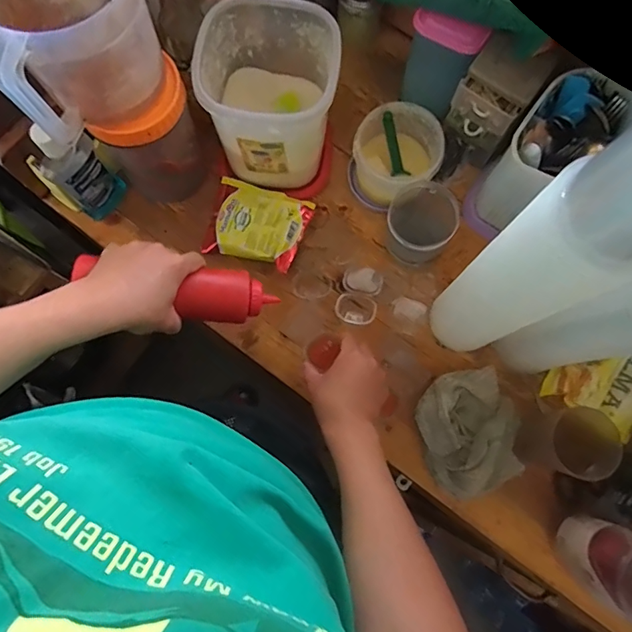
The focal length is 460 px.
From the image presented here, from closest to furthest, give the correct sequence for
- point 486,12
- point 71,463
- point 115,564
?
1. point 115,564
2. point 71,463
3. point 486,12

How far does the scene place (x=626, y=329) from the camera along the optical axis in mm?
419

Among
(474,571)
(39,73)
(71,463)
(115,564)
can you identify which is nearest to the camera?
(115,564)

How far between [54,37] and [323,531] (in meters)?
0.459

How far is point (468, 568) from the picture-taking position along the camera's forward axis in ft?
4.537

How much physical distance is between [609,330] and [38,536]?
48.3 cm

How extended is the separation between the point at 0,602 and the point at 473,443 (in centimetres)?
51.3

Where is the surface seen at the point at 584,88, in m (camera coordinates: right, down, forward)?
(0.322, -0.273, 0.549)

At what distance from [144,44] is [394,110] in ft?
1.075

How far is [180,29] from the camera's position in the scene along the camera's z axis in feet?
1.958

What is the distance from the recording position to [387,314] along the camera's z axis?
0.631m

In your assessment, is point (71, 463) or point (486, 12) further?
point (486, 12)

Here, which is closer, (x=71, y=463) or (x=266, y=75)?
(x=71, y=463)

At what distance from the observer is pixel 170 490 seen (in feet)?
0.928

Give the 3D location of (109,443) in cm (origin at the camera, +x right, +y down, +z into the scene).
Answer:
(-13.2, 8.2, 29.4)

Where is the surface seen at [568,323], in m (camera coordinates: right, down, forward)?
(0.266, 0.007, 0.482)

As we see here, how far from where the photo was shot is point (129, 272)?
0.445m

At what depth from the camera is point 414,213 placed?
26.23 inches

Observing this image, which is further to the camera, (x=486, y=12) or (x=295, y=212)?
(x=295, y=212)

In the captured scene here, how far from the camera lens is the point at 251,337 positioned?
63.8cm

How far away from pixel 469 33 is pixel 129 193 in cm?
50.8

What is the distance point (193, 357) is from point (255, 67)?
2.515ft

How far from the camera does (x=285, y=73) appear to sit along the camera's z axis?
643 mm
